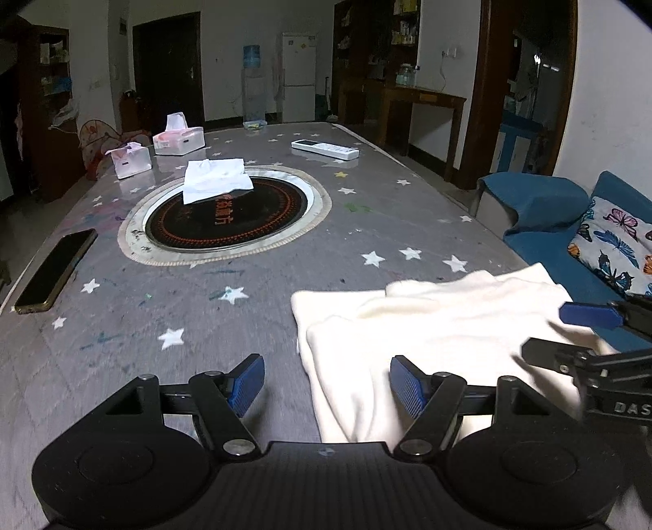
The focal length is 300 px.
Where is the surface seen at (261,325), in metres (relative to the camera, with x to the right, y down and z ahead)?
(-0.053, 0.031, 0.234)

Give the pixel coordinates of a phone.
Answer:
[55,271]

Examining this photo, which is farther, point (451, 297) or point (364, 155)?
point (364, 155)

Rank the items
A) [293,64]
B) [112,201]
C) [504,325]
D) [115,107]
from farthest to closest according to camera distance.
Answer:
[293,64], [115,107], [112,201], [504,325]

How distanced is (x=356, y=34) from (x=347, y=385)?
4.530 metres

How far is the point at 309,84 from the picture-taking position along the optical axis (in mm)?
3629

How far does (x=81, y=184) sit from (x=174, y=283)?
3.605m

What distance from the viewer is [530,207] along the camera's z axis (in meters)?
0.907

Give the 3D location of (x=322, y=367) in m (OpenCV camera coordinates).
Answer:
(-0.004, 0.049, 0.180)

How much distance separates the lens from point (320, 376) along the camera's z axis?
0.179 meters

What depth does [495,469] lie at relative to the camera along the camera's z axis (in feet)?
0.153

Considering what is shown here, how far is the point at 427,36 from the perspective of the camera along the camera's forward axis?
1.924 meters

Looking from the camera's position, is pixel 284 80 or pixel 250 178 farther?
pixel 284 80

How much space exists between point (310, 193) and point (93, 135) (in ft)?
12.906

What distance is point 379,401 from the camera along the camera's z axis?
0.160 m

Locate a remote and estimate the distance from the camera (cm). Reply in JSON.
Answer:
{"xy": [325, 149], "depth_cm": 57.2}

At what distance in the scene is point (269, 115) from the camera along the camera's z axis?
4.065m

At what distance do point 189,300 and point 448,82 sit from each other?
2.659 m

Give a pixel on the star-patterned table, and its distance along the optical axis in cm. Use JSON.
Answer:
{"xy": [367, 228], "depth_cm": 35.3}

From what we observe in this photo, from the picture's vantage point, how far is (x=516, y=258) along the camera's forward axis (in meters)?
0.324
